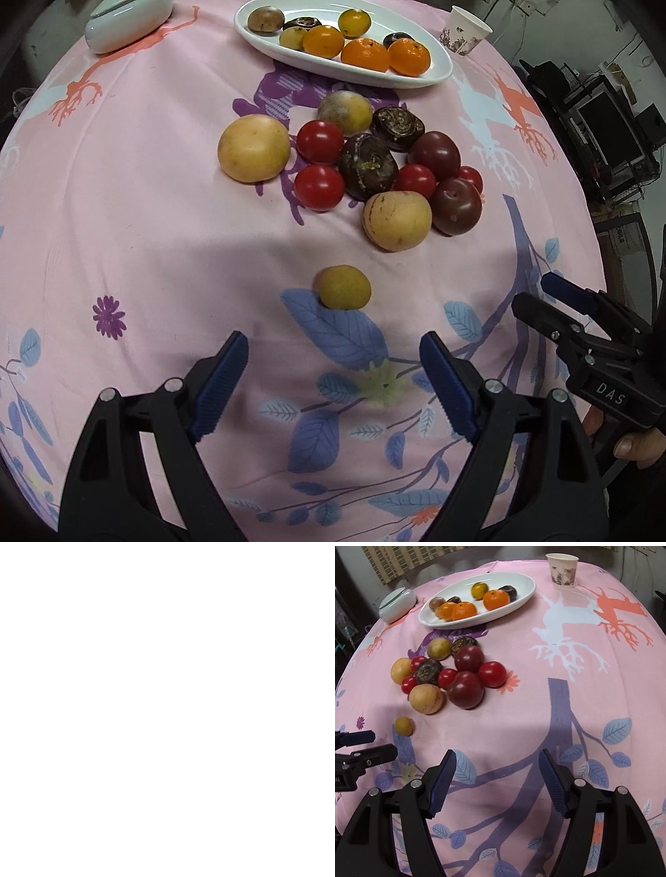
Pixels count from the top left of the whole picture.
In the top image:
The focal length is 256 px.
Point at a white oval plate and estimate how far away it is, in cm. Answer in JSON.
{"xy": [436, 71], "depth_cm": 21.4}
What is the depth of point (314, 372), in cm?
13.6
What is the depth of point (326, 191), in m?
0.14
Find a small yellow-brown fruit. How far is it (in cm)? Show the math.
Position in the image: (342, 288)
Opposite edges: (342, 264), (342, 310)
Size in pixels = 310 − 264 = 46 px
Physical size ≈ 2.4 cm
Depth = focal length × physical size ÷ size in pixels = 256 × 2.4 ÷ 46 = 13.4 cm
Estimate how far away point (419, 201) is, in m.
0.13
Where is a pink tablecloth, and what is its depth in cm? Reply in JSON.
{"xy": [137, 234], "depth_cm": 12.7}
